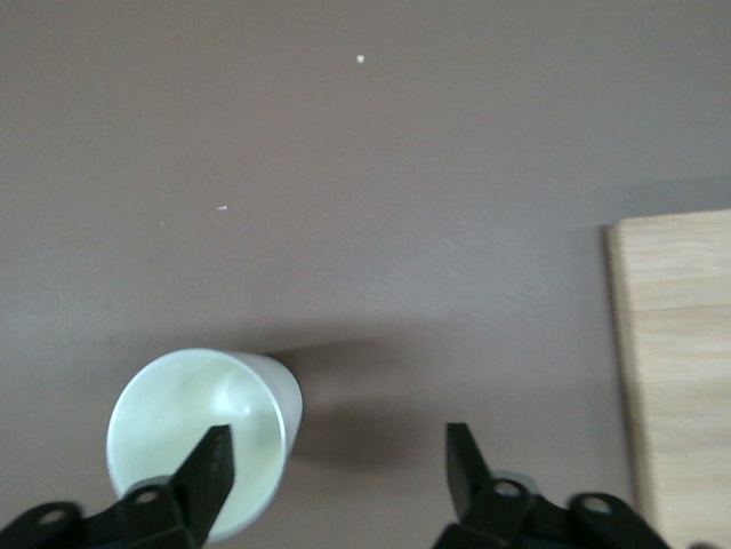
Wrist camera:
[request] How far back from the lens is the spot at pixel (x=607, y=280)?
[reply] 25.1 cm.
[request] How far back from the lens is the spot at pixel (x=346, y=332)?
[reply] 25.9 cm.
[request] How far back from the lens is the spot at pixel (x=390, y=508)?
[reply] 24.8 cm.
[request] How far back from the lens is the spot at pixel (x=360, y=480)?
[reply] 25.1 cm.
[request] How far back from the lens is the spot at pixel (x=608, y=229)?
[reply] 25.0 cm.
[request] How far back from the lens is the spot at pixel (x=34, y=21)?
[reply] 29.1 cm.
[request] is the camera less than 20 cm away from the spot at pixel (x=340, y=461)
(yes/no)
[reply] No.
